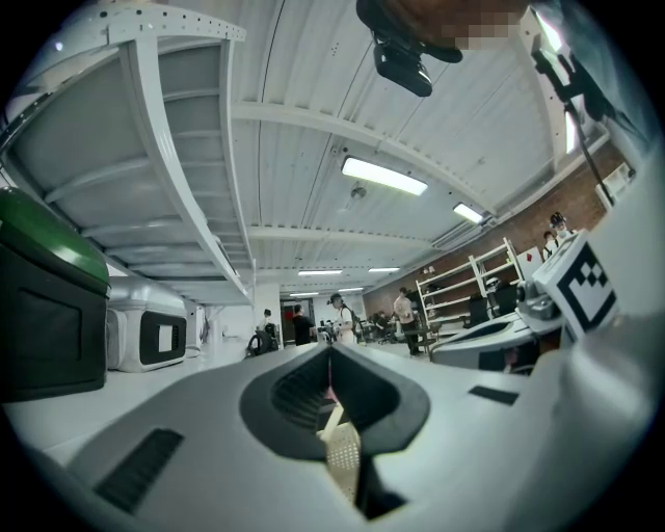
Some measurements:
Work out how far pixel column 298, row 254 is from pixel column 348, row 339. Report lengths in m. 2.289 m
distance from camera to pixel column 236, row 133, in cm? 110.8 cm
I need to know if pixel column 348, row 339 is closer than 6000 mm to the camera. yes
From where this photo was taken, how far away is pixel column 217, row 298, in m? 1.122 m
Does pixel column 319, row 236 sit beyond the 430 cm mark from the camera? no
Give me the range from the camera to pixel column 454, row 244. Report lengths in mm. 3869 mm
